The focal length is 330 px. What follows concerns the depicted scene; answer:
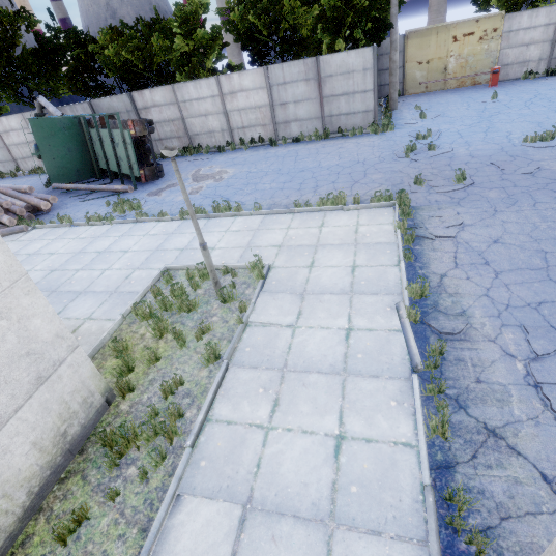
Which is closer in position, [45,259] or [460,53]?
[45,259]

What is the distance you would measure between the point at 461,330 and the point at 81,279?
9.53 metres

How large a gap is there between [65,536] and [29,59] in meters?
29.5

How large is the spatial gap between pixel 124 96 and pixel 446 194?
18.9 m

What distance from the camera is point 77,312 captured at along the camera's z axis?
8.15 m

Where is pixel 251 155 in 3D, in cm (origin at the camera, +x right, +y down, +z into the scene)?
(-141, -646, 1714)

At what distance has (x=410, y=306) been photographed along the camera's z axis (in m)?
5.75

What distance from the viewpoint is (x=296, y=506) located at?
4.01 metres

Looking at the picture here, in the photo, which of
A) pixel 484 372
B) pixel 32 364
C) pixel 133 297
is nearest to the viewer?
pixel 32 364

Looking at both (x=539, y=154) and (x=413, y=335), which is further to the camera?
(x=539, y=154)

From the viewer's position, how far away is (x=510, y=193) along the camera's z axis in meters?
9.06

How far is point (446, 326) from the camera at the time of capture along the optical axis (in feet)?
18.4

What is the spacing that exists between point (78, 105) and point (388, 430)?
24.5 m

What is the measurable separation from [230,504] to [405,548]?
1968 mm

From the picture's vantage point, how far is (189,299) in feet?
25.3

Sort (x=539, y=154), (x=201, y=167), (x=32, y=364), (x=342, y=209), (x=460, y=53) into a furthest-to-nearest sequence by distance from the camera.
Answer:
(x=460, y=53), (x=201, y=167), (x=539, y=154), (x=342, y=209), (x=32, y=364)

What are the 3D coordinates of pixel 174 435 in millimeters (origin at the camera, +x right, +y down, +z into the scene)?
(-1511, 2286, 4986)

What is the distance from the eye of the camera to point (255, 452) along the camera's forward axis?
4.60 metres

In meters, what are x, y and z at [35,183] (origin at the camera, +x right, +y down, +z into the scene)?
(-15.13, -5.94, 20.67)

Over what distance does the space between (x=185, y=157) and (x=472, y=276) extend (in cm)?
1731

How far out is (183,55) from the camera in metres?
18.9

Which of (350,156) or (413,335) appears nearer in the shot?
(413,335)

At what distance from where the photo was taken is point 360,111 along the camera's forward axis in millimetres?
16957
